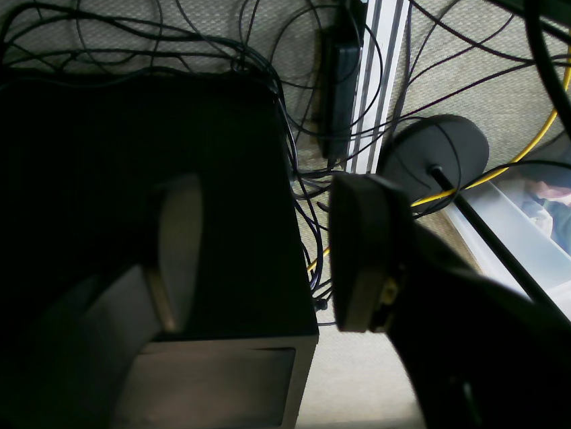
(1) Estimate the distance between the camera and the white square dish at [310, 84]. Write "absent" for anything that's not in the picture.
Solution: absent
(2) Estimate the distance that separates the dark box at [71, 196] and the spot at pixel [264, 309]. Write "absent" for anything that's not in the picture.
Solution: ~21.2 centimeters
(3) Quick one: depth of the spot at pixel [526, 172]?
Solution: ~71.4 centimeters
